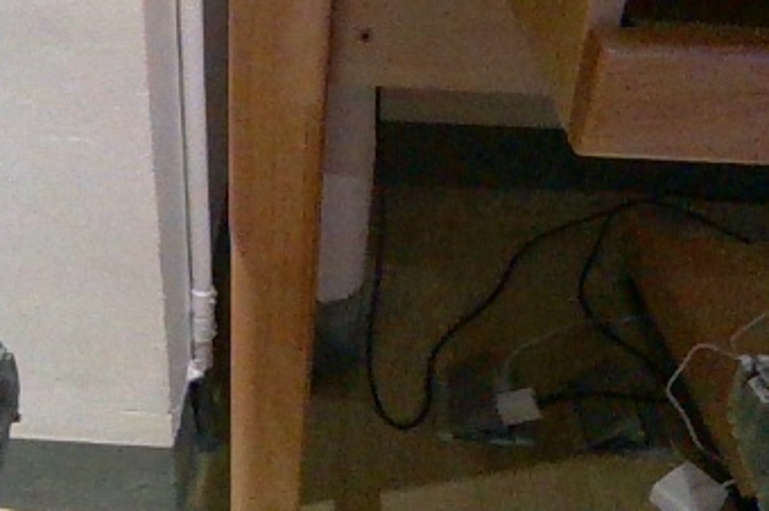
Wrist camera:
**what's the forward distance to the desk leg at pixel (277, 315) from the fingertips along the gripper's axis
Use cm.**
26.3 centimeters forward.

**Left of the end effector or right of it, where's the desk leg at pixel (277, 315)?**
left

